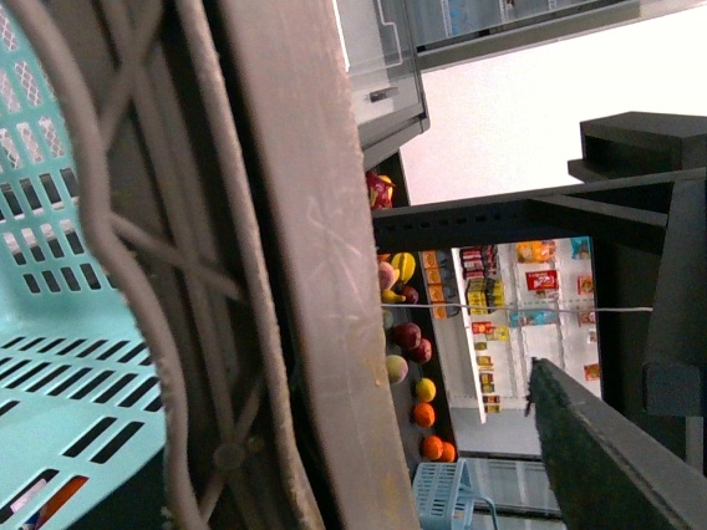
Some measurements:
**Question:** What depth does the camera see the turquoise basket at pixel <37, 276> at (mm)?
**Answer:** 305 mm

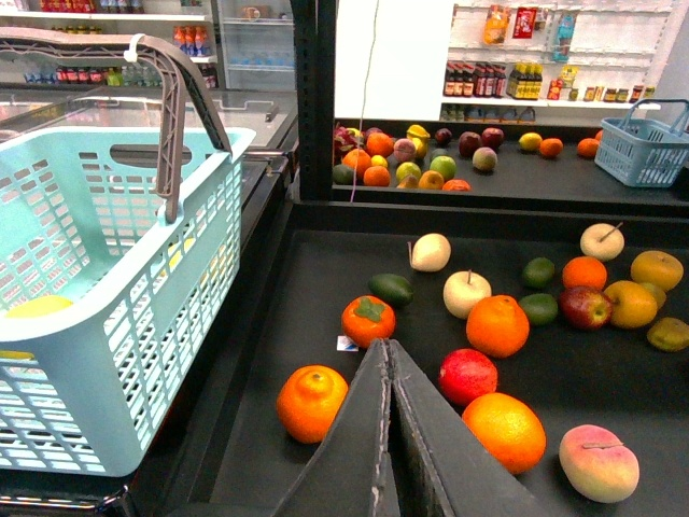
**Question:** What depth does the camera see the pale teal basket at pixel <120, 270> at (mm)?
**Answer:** 258 mm

